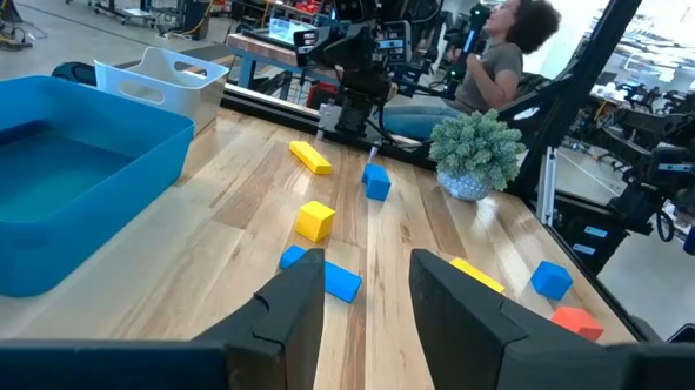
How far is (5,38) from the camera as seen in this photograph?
3251mm

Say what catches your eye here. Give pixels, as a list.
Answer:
- blue block [327,276]

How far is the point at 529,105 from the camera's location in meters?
0.698

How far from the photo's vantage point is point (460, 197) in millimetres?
645

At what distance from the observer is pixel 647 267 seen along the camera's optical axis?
274.0 centimetres

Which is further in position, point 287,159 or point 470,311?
point 287,159

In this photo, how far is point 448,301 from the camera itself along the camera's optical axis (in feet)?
0.254

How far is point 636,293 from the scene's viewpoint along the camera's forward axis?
234.9 cm

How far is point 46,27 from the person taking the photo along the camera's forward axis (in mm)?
3806

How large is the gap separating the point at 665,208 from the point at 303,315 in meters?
0.944

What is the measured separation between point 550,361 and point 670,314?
116.06 inches

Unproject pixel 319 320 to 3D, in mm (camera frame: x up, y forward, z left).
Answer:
(-30, 91, 7)

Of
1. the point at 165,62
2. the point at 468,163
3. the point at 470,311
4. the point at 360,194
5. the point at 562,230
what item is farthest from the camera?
the point at 562,230

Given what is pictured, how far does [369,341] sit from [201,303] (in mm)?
136

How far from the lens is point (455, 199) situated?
2.128 ft

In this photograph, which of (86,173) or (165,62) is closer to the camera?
(86,173)

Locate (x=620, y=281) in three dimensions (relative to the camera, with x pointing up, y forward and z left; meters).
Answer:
(-0.553, 2.439, -1.741)

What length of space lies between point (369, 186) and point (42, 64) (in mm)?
3672
